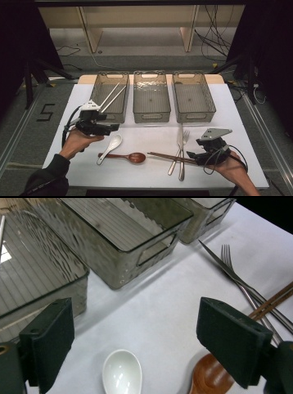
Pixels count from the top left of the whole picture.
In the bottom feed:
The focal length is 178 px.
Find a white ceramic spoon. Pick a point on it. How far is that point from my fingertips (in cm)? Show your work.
Where the fingertips would meet: pixel (136, 307), depth: about 11.4 cm
White ceramic spoon: pixel (122, 373), depth: about 19.7 cm
Forward = object depth - fingertip depth = 19.7 - 11.4 = 8.3 cm
Right of the fingertips: about -0.9 cm
Down from the fingertips: about 7.8 cm
Total distance = sqrt(forward^2 + right^2 + down^2) = sqrt(8.3^2 + (-0.9)^2 + 7.8^2) = 11.4 cm
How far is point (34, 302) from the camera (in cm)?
14.6
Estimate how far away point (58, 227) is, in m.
0.277
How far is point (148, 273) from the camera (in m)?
0.288
